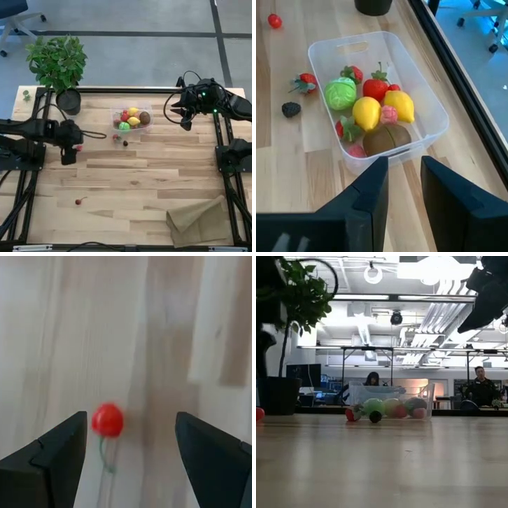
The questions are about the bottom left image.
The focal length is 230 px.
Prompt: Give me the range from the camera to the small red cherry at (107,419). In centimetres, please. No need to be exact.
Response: ~16 cm

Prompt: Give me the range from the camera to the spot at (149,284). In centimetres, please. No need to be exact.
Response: ~18 cm

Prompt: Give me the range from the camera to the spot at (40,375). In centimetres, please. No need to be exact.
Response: ~18 cm

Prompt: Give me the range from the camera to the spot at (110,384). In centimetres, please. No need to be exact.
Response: ~18 cm

